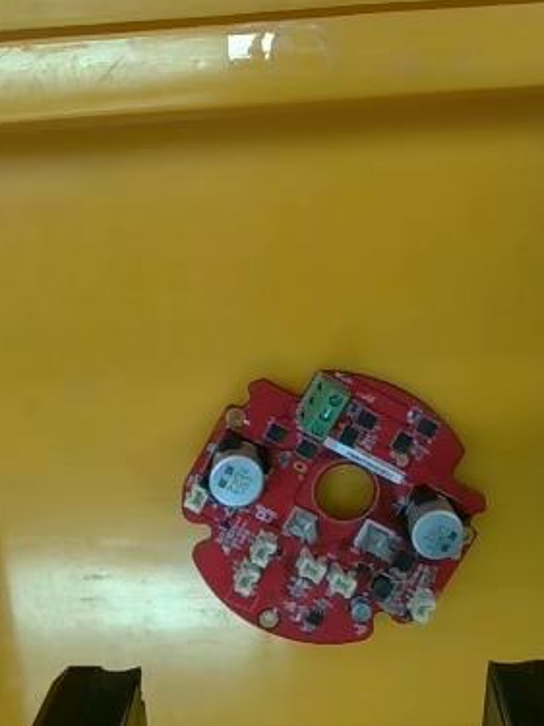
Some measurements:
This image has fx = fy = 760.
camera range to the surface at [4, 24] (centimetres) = 14.5
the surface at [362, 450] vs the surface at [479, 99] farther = surface at [362, 450]
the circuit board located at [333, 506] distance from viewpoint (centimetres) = 24.5
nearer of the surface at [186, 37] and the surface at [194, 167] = surface at [186, 37]
